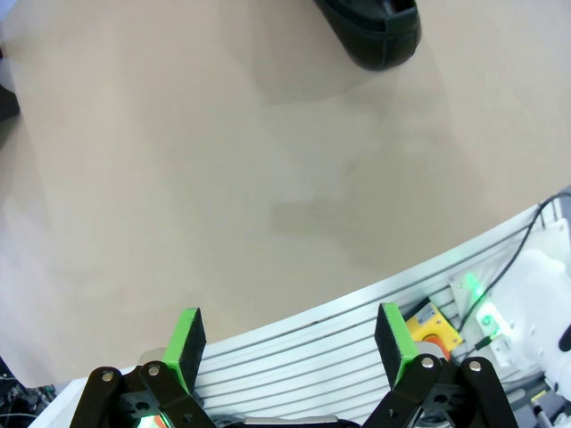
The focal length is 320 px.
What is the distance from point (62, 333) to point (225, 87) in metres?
0.447

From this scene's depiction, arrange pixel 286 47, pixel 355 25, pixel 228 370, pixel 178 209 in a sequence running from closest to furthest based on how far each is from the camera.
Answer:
1. pixel 355 25
2. pixel 286 47
3. pixel 178 209
4. pixel 228 370

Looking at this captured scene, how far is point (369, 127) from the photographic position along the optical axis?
0.942ft

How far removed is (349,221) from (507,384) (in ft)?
1.716

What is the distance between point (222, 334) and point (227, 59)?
0.303 metres

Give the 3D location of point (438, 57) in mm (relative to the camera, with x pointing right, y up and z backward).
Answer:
(147, 157, -260)

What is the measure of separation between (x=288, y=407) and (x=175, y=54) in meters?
0.602

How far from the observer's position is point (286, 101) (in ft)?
0.951

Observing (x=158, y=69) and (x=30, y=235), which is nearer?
(x=158, y=69)

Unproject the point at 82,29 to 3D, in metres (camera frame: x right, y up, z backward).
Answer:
(-0.247, 0.232, -0.289)

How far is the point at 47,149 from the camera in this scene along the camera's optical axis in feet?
1.095

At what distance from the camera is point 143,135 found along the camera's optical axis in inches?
12.39

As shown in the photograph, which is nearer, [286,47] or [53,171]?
[286,47]

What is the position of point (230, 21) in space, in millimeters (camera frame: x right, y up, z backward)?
(-54, 196, -275)

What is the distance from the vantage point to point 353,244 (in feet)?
1.040

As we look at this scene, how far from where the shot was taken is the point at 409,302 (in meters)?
0.468

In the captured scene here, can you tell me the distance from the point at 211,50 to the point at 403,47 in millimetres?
183

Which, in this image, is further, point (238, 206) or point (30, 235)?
point (30, 235)

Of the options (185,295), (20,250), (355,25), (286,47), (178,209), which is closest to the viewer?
(355,25)

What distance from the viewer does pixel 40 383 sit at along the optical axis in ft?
1.539

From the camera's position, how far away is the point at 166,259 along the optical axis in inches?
13.68

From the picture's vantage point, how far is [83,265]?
368 millimetres

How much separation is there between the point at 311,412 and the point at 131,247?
0.456 metres
